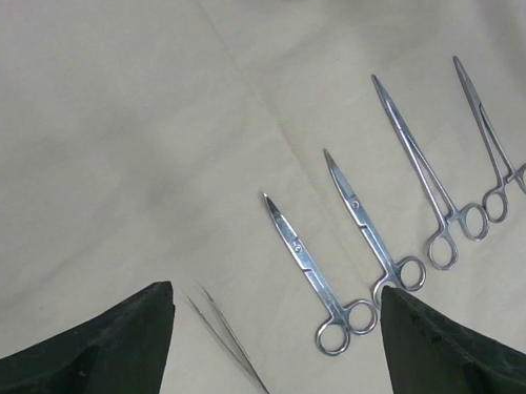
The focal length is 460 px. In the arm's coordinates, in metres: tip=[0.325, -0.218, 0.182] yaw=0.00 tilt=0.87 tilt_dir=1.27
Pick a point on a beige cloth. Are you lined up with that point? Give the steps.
Beige cloth: at (74, 119)
Going straight down, the gripper lands at: (197, 253)
Offset right in the image ≈ -0.073 m
Offset up in the image ≈ 0.083 m
Image right, in the arm's axes = (cos(yaw), sin(yaw)) = (cos(0.00), sin(0.00)) = (1.000, 0.000)
Image up, in the arm's axes = (-sin(yaw), cos(yaw)) = (0.000, 1.000)
Move = offset right · image right + offset up · image up = -0.073 · (1.000, 0.000) + 0.083 · (0.000, 1.000) = (-0.073, 0.083) m
Target = tip + move = (0.325, -0.218) + (-0.073, 0.083) = (0.252, -0.135) m
Distance to move = √((-0.073)² + 0.083²) = 0.111 m
Lined up (within 0.02 m)? 0.111 ≥ 0.02, so no
